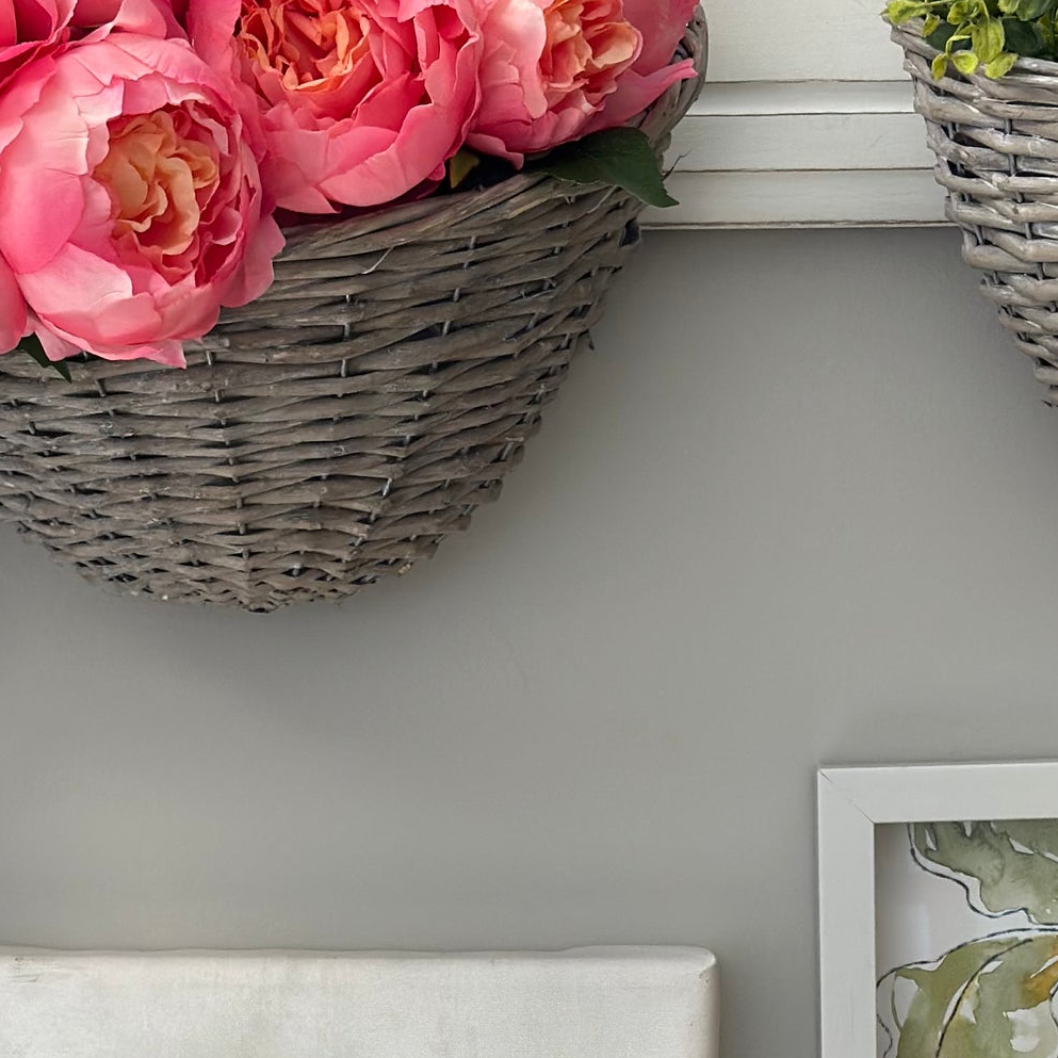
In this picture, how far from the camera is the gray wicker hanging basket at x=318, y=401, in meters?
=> Approximately 1.030 meters.
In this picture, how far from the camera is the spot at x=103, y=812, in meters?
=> Approximately 1.169 meters.
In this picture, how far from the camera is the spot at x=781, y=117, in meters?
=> Approximately 1.119 meters.
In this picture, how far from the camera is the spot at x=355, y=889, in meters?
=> Approximately 1.171 meters.
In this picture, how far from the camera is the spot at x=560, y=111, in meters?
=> Approximately 0.986 meters.
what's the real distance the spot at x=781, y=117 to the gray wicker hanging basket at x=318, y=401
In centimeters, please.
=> Approximately 20.3 centimeters.
